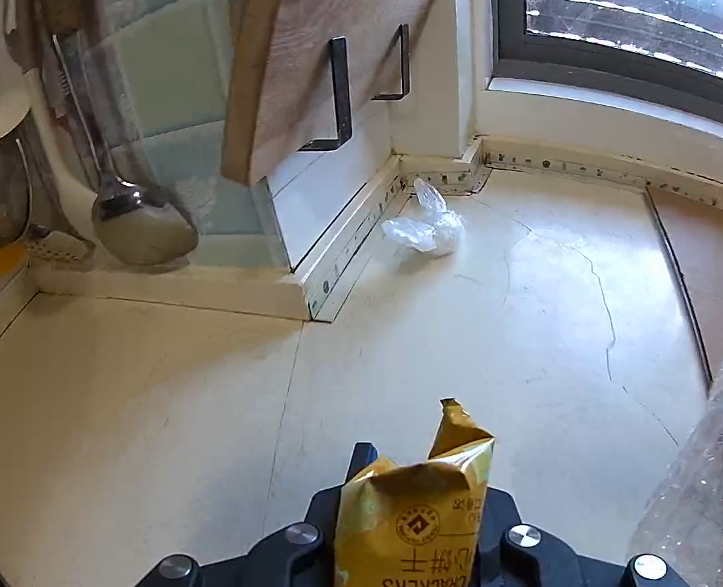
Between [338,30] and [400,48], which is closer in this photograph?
[338,30]

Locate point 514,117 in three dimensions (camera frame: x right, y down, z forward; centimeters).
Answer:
(20.2, -25.0, 51.4)

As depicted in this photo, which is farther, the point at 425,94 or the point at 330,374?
the point at 425,94

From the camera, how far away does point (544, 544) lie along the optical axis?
0.067 m

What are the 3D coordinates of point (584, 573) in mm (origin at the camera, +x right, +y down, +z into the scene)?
(43, 54, 59)

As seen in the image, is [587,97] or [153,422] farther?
[587,97]

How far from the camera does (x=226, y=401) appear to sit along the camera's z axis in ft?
0.937

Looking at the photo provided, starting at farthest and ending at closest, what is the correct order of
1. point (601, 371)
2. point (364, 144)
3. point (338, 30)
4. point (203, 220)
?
point (364, 144)
point (203, 220)
point (601, 371)
point (338, 30)

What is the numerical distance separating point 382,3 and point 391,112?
232 millimetres

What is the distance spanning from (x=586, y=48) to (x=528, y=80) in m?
0.131

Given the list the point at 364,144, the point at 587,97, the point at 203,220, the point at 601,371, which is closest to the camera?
the point at 601,371

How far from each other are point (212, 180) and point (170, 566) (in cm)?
27.4

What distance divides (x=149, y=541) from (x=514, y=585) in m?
0.241

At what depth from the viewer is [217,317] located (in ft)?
1.184

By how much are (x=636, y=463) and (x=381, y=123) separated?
0.411 m

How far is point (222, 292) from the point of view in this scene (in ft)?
1.147

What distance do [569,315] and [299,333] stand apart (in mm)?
218

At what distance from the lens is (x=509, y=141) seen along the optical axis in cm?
52.8

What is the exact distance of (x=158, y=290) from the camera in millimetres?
378

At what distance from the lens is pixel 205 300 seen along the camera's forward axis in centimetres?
36.3

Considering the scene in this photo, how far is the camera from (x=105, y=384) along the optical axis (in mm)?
318

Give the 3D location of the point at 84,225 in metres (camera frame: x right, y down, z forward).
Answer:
(-0.239, -0.067, 0.300)

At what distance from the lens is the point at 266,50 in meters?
0.166
